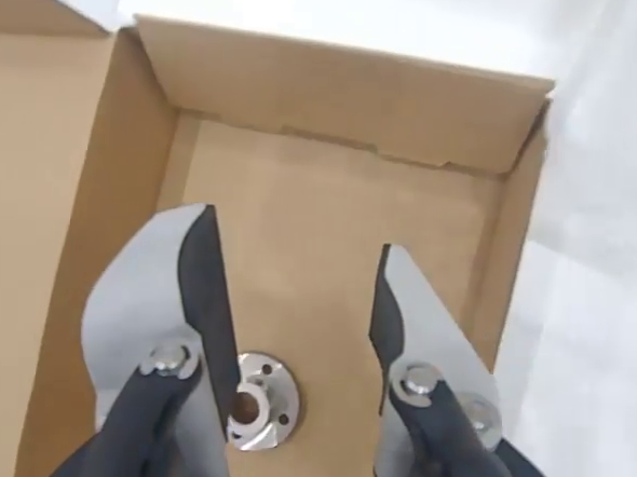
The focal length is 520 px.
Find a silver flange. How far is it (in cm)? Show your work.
Location: (263, 413)
Opposite edges: (258, 451), (274, 357)
Apparent size = √((274 - 258)² + (451 - 357)²) = 95 px
Physical size ≈ 5.4 cm
Distance = focal length · physical size / apparent size = 520 · 5.4 / 95 = 29.6 cm
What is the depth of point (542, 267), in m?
0.272
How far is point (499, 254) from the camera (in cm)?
25.1
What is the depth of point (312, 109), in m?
0.277
